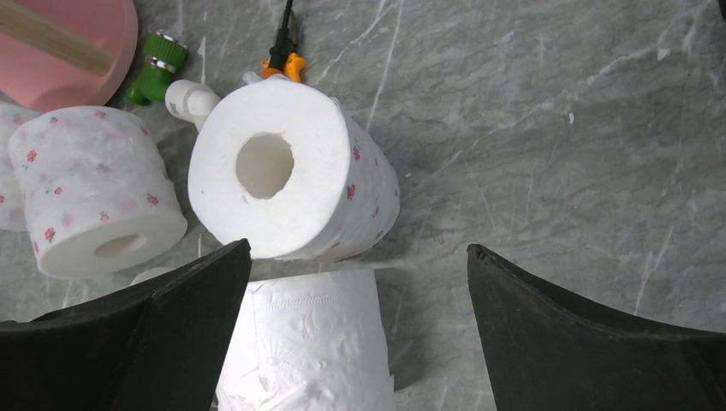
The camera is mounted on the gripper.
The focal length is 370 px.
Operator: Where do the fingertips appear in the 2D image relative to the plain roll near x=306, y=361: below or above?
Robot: above
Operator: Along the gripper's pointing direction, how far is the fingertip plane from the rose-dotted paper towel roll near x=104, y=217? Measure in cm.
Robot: 9.0 cm
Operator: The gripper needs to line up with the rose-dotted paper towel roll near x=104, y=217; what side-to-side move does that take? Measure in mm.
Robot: 197 mm left
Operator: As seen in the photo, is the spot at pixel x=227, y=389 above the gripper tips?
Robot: no
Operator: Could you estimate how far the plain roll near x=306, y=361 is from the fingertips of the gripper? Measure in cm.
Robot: 9.4 cm
